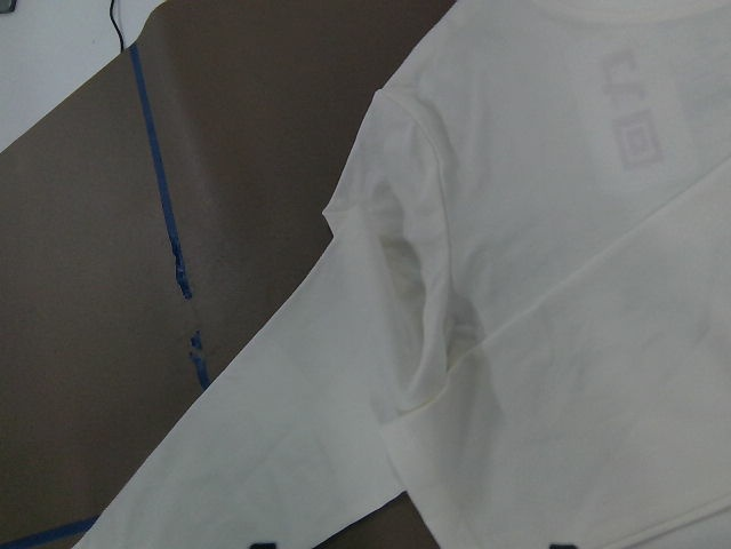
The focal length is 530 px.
**Question:** When you look at this picture and think about how far things are from the camera, which would you say is nearer, point (200, 167) or point (643, 375)?
**Answer:** It's point (643, 375).

**Question:** Could you estimate how far point (296, 181) is from the camera (millimetres)?
**Answer:** Close to 387 millimetres.

**Question:** Estimate the distance between the camera and point (198, 370). Give it in millimetres.
**Answer:** Estimated at 413 millimetres.

**Question:** What is the depth value of point (672, 407) (millimetres)?
**Answer:** Roughly 262 millimetres from the viewpoint.

**Question:** Distance from camera: which is greater, point (618, 488) or point (435, 357)?
**Answer:** I'd go with point (435, 357).

